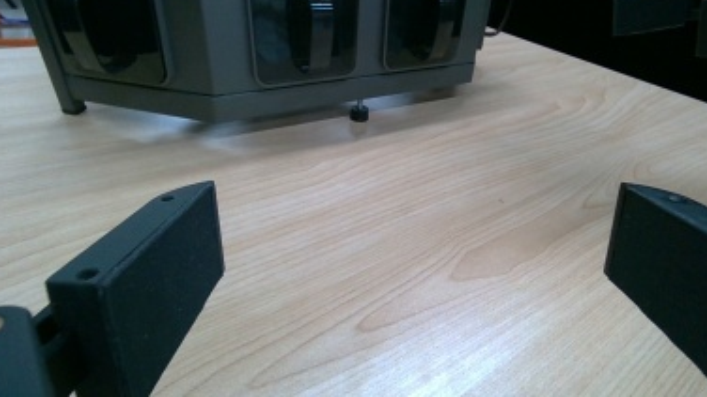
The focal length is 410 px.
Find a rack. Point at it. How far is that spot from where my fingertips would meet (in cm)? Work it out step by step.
Where the fingertips would meet: at (413, 195), depth: about 11.2 cm
Rack: at (260, 85), depth: about 31.2 cm
Forward = object depth - fingertip depth = 31.2 - 11.2 = 20.0 cm
Right of the fingertips: about -9.8 cm
Down from the fingertips: about -7.2 cm
Distance = sqrt(forward^2 + right^2 + down^2) = sqrt(20.0^2 + (-9.8)^2 + (-7.2)^2) = 23.4 cm
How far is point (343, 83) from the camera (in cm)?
35.1
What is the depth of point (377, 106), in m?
0.412
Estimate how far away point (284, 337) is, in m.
0.183
